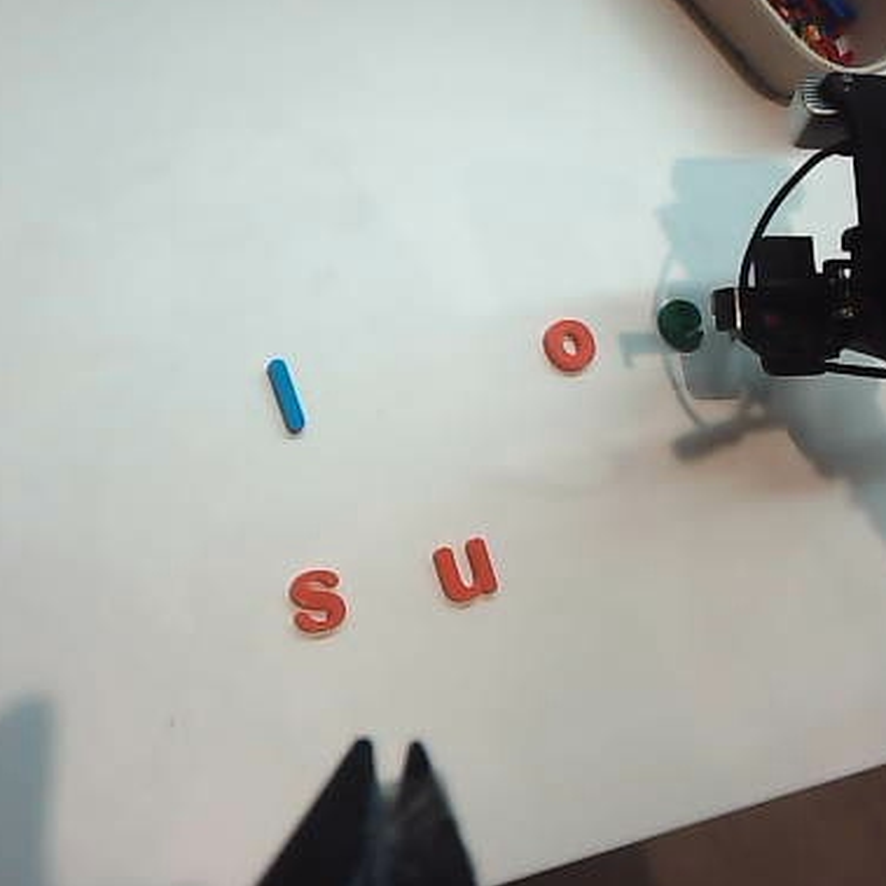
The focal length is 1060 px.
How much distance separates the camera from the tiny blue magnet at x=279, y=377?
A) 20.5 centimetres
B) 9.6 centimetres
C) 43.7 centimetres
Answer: C)
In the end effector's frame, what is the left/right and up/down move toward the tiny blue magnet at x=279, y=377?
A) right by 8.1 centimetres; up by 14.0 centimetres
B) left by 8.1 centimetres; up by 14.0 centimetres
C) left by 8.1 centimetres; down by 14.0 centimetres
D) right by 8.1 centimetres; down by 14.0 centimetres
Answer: C)
